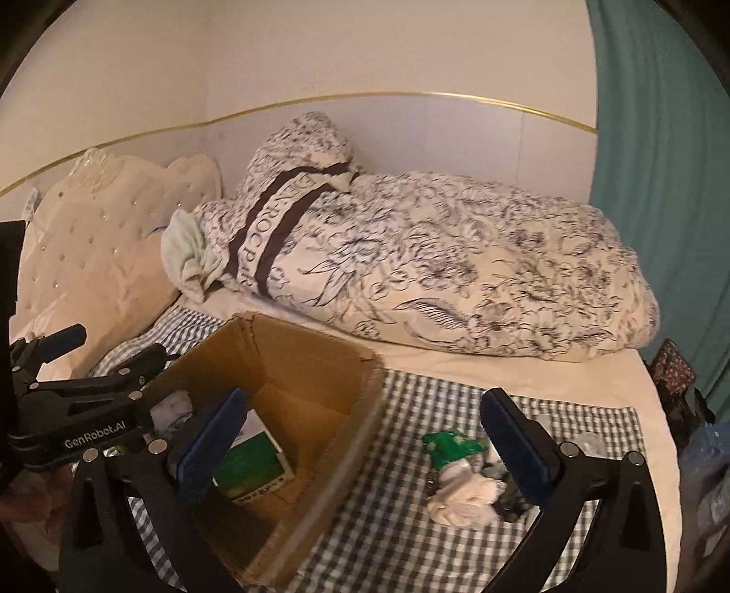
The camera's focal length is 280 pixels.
Query: Depth to pixel (476, 184), please. Roughly is fine.
Result: 27 inches
Query: Give me the depth of pixel (333, 350). Roughly is fine.
Result: 13 inches
Query: Pixel (535, 169) closer than 24 inches to the lens?
Result: no
Query: Need depth of pixel (321, 415) from the camera. Roughly is fine.
Result: 16 inches
Query: What's the depth to pixel (564, 174)? Roughly is fine.
Result: 33 inches
Query: Farther one, pixel (350, 210) or pixel (390, 151)?
Result: pixel (390, 151)
